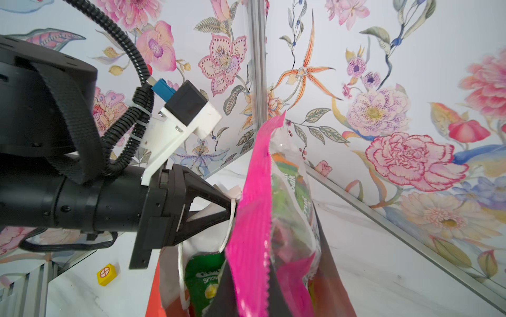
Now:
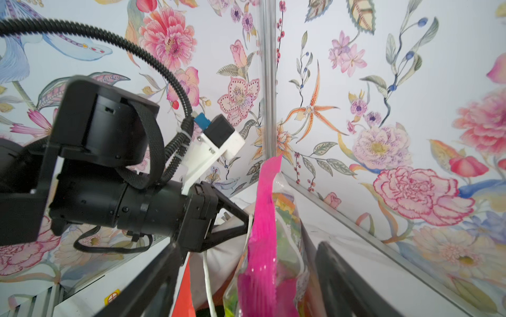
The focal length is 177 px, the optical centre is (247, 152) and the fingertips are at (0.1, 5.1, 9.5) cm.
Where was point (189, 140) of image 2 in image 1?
[148, 116]
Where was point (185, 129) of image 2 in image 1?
[139, 102]
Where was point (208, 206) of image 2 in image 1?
[172, 201]
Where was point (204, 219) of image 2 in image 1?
[168, 216]
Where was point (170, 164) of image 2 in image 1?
[125, 147]
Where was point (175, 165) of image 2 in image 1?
[131, 149]
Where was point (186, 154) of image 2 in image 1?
[146, 134]
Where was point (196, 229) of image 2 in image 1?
[160, 227]
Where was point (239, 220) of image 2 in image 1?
[220, 206]
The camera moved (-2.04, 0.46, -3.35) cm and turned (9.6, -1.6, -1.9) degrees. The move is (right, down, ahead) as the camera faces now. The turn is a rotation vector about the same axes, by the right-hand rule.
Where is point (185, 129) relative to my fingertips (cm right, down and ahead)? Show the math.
Match in image 1: (139, 102)
Lens distortion: small
Corrected for the turn = (139, 102) rotated by (-9.6, 1.6, 1.9) degrees = (150, 130)
Parallax in x = 150 - 185 = -35 px
Pixels from centre = 150 - 247 = -97 px
Depth = (focal length * move right - pixels from centre * move ahead) / parallax = (177 * (-2.04) - (-97) * (-3.35)) / (-35) = (-361.08 - 324.95) / (-35) = -686.03 / (-35) = 19.6 cm
Right of the camera ~ -6.9 cm
Down from the camera ~ -2.3 cm
From the fingertips = (right, down, depth) - fingertips = (-6.9, -2.3, 19.6) - (0.1, 5.1, 9.5) = (-7.0, -7.4, 10.1) cm
Between the fingers? no
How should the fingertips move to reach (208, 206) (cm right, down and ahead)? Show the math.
Match in image 1: (172, 201)
Lens distortion: small
Corrected for the turn = (172, 201) rotated by (-9.6, 1.6, 1.9) degrees = (171, 231)
Parallax in x = 171 - 208 = -37 px
Pixels from centre = 171 - 247 = -76 px
Depth = (focal length * move right - pixels from centre * move ahead) / parallax = (177 * (-2.04) - (-76) * (-3.35)) / (-37) = (-361.08 - 254.6) / (-37) = -615.68 / (-37) = 16.6 cm
Right of the camera ~ -3.7 cm
Down from the camera ~ 4.8 cm
From the fingertips = (right, down, depth) - fingertips = (-3.7, 4.8, 16.6) - (0.1, 5.1, 9.5) = (-3.8, -0.3, 7.1) cm
Between the fingers? no
